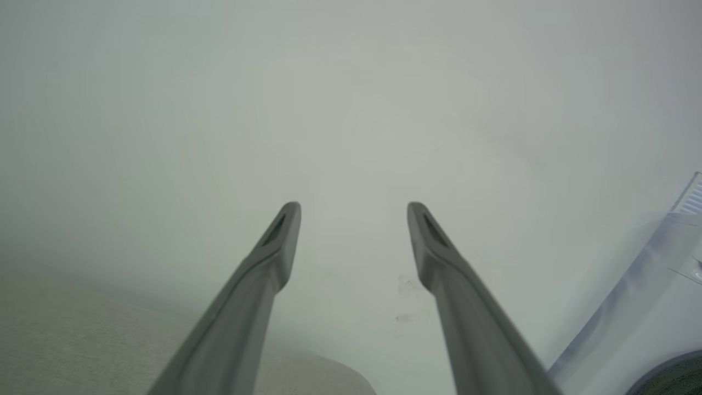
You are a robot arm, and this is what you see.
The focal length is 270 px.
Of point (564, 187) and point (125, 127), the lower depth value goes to point (125, 127).
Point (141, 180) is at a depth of 0.449 m.
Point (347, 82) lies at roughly 0.444 m from the camera.
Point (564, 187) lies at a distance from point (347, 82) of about 0.477 m.
